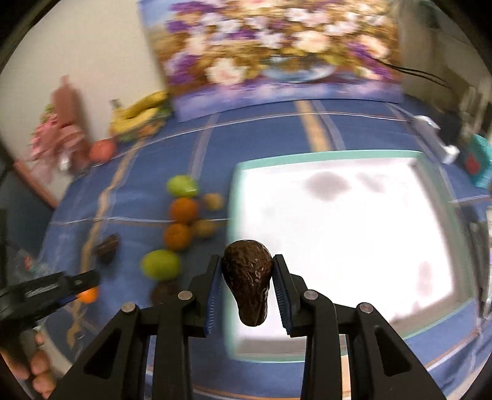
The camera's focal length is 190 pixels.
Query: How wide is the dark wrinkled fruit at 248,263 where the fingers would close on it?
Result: It measures about 1.1 inches.
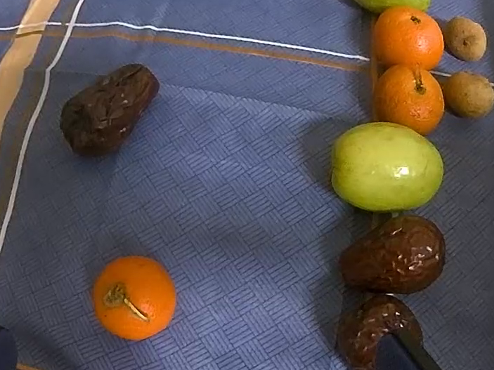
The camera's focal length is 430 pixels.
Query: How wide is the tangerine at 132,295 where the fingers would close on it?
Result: It measures about 1.4 inches.
